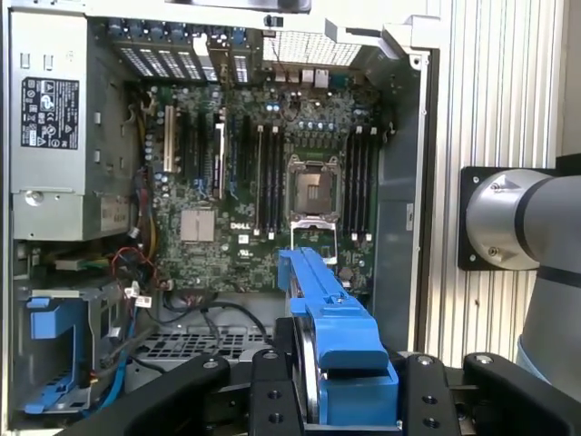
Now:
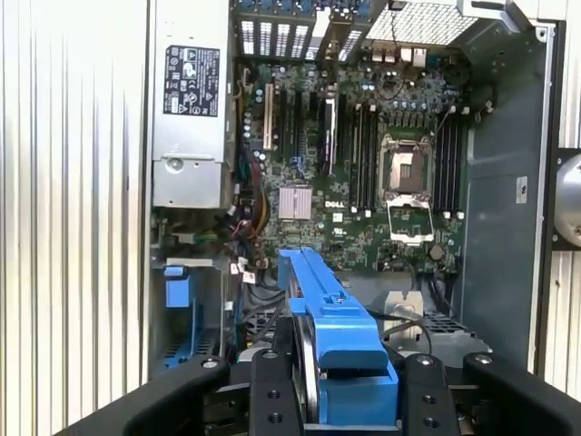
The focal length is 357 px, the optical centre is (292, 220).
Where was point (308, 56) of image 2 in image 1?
[212, 77]
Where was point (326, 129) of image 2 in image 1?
[216, 154]
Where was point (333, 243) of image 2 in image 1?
[239, 265]
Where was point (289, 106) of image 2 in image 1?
[192, 128]
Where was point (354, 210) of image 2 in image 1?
[257, 232]
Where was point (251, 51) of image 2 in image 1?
[149, 73]
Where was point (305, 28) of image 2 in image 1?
[187, 54]
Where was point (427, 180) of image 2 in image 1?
[336, 201]
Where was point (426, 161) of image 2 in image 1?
[334, 181]
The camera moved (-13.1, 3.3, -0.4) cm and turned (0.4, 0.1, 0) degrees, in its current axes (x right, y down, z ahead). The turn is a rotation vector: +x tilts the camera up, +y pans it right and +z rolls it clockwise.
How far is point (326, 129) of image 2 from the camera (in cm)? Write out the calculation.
In image 1: (216, 154)
Lens distortion: small
With the camera's turn undone = (216, 154) rotated by (-0.4, -0.1, 0) degrees = (215, 157)
Disparity in x = 215 − 326 = -111 px
Pixels from centre = 215 − 292 = -77 px
Depth = (focal length × move right − pixels from centre × move ahead) ÷ disparity = (357 × (-13.1) − (-77) × (-0.4)) ÷ (-111) = (-4676.7 − 30.8) ÷ (-111) = -4707.5 ÷ (-111) = 42.4 cm
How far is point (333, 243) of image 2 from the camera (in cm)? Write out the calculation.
In image 1: (239, 265)
Lens distortion: small
With the camera's turn undone = (239, 265) rotated by (-0.4, -0.1, 0) degrees = (238, 268)
Disparity in x = 238 − 333 = -95 px
Pixels from centre = 238 − 292 = -54 px
Depth = (focal length × move right − pixels from centre × move ahead) ÷ disparity = (357 × (-13.1) − (-54) × (-0.4)) ÷ (-95) = (-4676.7 − 21.6) ÷ (-95) = -4698.3 ÷ (-95) = 49.5 cm
